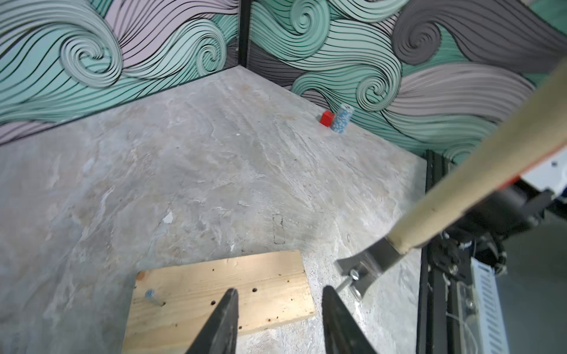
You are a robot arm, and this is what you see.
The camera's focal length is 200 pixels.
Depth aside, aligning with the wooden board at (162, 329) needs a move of 12.1 centimetres left and 13.3 centimetres down.
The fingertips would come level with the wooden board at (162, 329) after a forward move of 5.5 centimetres.
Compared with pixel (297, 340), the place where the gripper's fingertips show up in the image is higher.
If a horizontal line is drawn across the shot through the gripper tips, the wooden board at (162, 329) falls below it.
